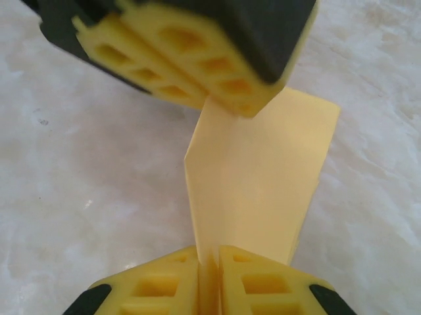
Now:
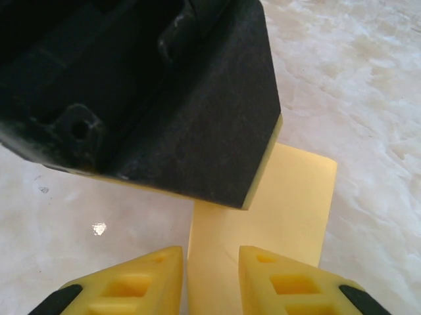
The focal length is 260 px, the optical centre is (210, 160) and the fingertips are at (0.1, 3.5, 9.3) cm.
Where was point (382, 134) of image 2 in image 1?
[391, 94]
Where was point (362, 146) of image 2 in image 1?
[371, 104]
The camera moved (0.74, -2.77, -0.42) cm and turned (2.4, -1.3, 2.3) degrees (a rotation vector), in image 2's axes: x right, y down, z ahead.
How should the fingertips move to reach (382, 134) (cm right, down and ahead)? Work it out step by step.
Match in image 1: (391, 94)
Lens distortion: small
Without the rotation = (391, 94) rotated by (-2.4, 1.3, -2.3) degrees = (395, 97)
Disparity in y = 97 - 134 = -37 px
Pixels from centre = 97 - 160 = -63 px
Depth = (focal length × move down - pixels from centre × move ahead) / disparity = (260 × (-2.77) - (-63) × (-0.42)) / (-37) = (-720.2 - 26.46) / (-37) = -746.66 / (-37) = 20.2 cm
Right of the camera ≈ 13.5 cm
Down from the camera ≈ -2.1 cm
Offset = (right, down, depth) - fingertips = (13.5, -2.1, 20.2) - (0.1, 3.5, 9.3) = (13.4, -5.6, 10.9) cm
Between the fingers? no
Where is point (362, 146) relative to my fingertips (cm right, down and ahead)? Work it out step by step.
Match in image 1: (371, 104)
Lens distortion: small
Without the rotation = (371, 104) rotated by (-2.4, 1.3, -2.3) degrees = (376, 108)
Disparity in y = 108 - 146 = -38 px
Pixels from centre = 108 - 160 = -52 px
Depth = (focal length × move down - pixels from centre × move ahead) / disparity = (260 × (-2.77) - (-52) × (-0.42)) / (-38) = (-720.2 - 21.84) / (-38) = -742.04 / (-38) = 19.5 cm
Right of the camera = (x - centre x) × depth / focal length = (362 - 210) × 19.5 / 260 = 11.4 cm
Down from the camera = (y - centre y) × depth / focal length = (146 - 160) × 19.5 / 260 = -1.1 cm
Offset = (right, down, depth) - fingertips = (11.4, -1.1, 19.5) - (0.1, 3.5, 9.3) = (11.3, -4.6, 10.2) cm
Between the fingers? no
